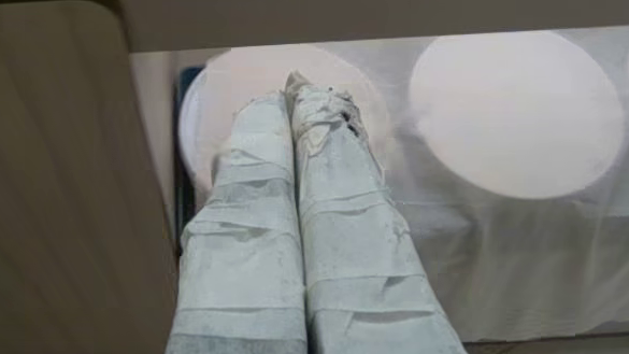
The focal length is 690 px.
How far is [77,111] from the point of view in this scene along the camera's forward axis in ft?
1.517

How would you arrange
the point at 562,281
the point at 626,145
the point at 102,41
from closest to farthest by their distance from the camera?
1. the point at 102,41
2. the point at 626,145
3. the point at 562,281

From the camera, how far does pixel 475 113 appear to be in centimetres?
82.1

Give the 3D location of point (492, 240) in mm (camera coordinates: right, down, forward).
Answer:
(196, 70, 801)

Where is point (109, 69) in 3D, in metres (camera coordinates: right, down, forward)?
(-0.132, -0.069, 0.428)

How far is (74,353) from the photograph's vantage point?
3.121 feet

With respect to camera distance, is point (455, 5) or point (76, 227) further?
point (76, 227)

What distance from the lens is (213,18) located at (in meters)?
0.417

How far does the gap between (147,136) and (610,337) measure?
3.229 ft

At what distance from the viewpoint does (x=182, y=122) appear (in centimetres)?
77.7

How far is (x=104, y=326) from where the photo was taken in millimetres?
864

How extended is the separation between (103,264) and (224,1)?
0.389 m

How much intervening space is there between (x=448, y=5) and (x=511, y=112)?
0.419 meters

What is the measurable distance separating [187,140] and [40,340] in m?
0.363

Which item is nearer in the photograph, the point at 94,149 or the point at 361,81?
the point at 94,149

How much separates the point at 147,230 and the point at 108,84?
8.88 inches

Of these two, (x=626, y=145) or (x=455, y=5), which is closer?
(x=455, y=5)

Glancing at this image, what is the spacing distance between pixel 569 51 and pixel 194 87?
459mm

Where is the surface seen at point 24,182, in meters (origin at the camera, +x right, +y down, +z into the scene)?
(-0.235, 0.005, 0.535)

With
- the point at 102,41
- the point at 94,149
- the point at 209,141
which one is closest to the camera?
the point at 102,41

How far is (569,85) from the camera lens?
2.787ft

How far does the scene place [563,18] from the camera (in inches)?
18.23

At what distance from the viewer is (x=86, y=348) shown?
36.87 inches
